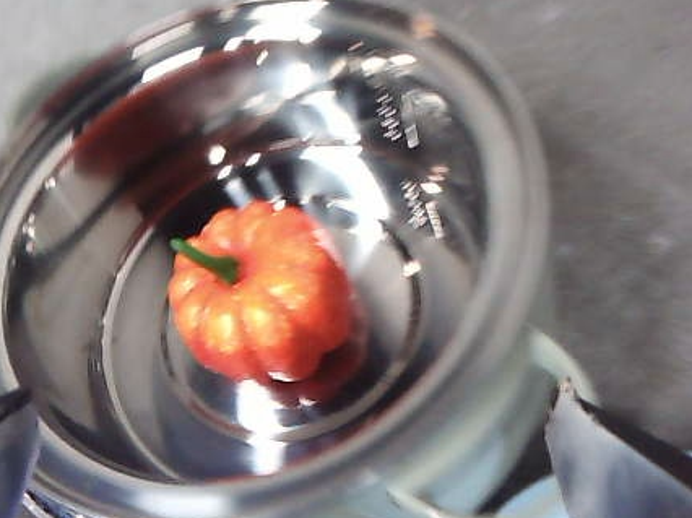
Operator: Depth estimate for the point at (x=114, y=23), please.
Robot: 0.573m.
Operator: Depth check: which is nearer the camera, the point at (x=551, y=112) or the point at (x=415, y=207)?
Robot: The point at (x=415, y=207).
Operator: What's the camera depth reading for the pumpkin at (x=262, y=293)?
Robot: 0.293m.
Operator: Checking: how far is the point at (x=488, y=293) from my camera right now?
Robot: 0.240m.
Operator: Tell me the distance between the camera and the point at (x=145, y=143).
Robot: 0.356m.
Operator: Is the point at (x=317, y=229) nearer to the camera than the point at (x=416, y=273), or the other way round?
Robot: The point at (x=317, y=229).
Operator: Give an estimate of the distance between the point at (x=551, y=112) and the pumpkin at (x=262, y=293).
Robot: 0.226m.
